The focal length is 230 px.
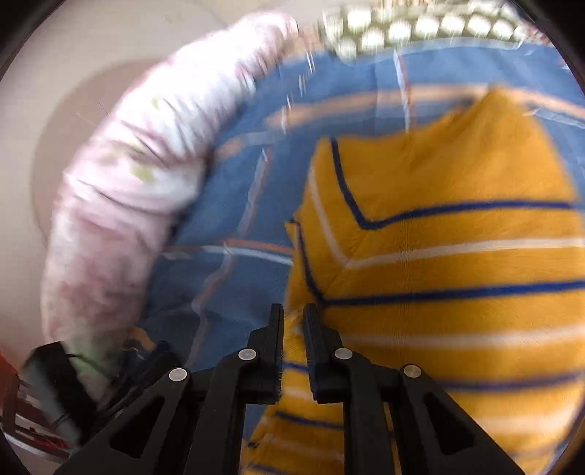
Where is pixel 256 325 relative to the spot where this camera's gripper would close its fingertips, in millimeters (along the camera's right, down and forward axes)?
(-30, 30, 65)

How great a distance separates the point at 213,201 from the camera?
1.027ft

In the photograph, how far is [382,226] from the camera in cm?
13.1

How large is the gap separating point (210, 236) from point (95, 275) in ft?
0.651

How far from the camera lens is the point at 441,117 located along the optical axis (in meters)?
0.162

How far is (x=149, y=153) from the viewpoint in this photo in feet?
0.908

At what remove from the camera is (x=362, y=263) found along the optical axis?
130mm

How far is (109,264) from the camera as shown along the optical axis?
259mm

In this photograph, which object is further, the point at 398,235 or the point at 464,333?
the point at 398,235

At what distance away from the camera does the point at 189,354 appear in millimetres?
232

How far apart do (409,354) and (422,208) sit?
8.6cm

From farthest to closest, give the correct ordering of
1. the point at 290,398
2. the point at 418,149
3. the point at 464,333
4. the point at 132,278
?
the point at 132,278 > the point at 418,149 > the point at 290,398 > the point at 464,333

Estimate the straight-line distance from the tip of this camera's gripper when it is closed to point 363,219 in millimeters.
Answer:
75

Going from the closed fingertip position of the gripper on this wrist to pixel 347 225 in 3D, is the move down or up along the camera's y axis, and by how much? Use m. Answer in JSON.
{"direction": "up", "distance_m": 0.054}

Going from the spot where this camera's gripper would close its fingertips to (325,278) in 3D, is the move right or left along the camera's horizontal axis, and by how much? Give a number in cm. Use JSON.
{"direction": "right", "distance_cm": 2.2}

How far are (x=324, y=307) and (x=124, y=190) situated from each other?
0.314 m

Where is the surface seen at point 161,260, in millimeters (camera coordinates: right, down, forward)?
(-210, 14, 327)

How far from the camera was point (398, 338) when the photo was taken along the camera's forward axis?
0.334 ft

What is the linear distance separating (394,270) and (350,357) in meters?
0.063

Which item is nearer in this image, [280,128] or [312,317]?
[312,317]

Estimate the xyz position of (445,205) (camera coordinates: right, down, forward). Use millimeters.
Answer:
(96, -29, 111)

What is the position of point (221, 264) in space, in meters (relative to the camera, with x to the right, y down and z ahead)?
(-0.077, 0.015, 0.250)

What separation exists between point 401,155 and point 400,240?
8.4 cm

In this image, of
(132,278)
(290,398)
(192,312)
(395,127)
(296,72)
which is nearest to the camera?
(290,398)

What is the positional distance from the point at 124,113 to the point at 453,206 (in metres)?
0.476

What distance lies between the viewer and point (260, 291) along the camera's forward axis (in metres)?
0.209

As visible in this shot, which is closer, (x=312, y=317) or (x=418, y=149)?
(x=312, y=317)
